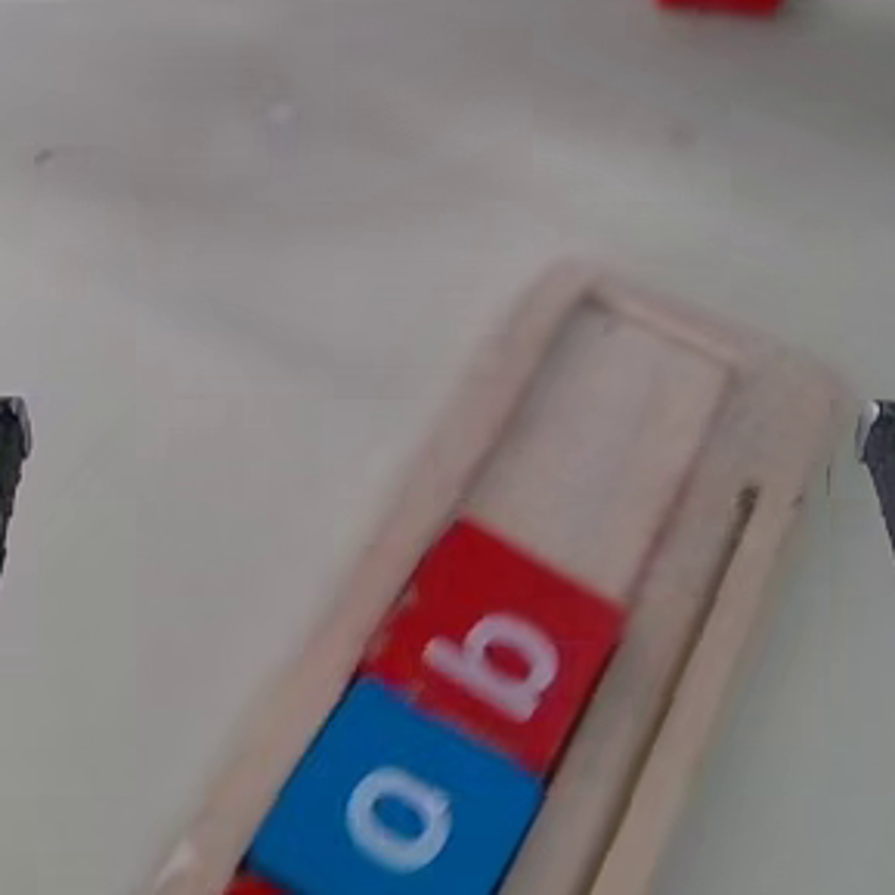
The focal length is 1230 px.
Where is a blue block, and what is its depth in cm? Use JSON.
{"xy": [391, 831], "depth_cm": 16.5}
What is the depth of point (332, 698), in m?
0.18
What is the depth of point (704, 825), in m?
0.17
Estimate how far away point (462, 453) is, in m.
0.21
